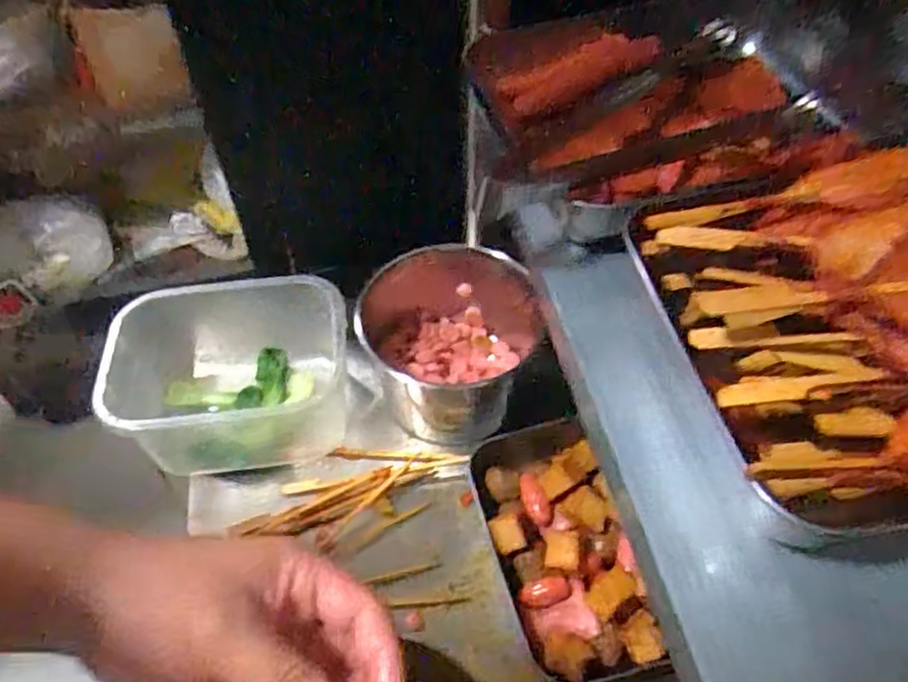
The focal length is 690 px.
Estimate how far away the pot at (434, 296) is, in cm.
61.6
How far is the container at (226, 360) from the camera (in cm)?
59.0
